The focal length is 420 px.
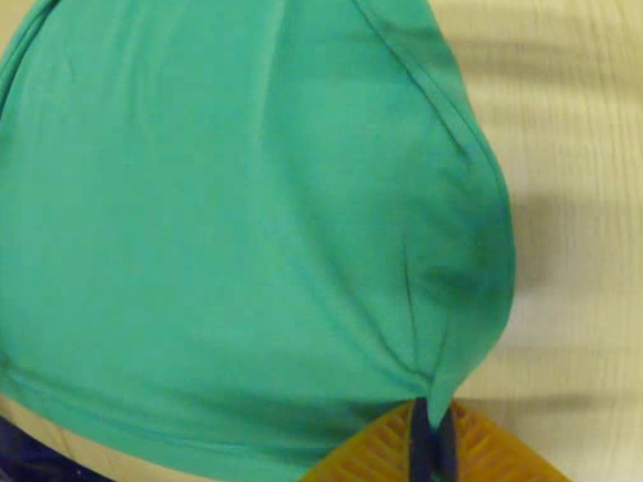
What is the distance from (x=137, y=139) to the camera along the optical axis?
0.169 meters

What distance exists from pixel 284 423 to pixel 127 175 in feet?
0.441

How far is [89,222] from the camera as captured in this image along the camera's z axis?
6.93 inches

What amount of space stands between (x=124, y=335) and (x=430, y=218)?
145 millimetres

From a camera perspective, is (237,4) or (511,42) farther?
(237,4)

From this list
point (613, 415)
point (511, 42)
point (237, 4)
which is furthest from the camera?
point (237, 4)

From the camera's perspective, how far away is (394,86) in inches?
5.50

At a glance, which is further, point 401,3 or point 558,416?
point 401,3

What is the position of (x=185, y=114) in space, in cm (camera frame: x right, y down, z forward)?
(-6.1, -5.9, 16.2)

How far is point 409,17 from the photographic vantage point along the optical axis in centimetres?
14.1

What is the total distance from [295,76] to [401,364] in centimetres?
12.8

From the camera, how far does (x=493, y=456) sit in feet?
0.299

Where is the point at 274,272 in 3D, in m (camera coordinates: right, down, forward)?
(-0.017, 0.013, 0.147)

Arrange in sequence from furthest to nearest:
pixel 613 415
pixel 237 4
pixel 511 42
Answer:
pixel 237 4 → pixel 511 42 → pixel 613 415

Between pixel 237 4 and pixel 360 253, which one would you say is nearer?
pixel 360 253

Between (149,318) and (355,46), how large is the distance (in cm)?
15.1

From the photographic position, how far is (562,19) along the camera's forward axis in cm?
12.5

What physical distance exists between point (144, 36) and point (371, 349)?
0.659ft

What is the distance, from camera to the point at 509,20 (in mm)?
132

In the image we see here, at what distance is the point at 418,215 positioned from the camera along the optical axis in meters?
0.135

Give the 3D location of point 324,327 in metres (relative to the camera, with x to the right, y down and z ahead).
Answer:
(0.000, 0.034, 0.140)

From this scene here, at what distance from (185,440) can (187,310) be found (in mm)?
70

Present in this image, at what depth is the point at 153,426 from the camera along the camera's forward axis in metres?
0.162
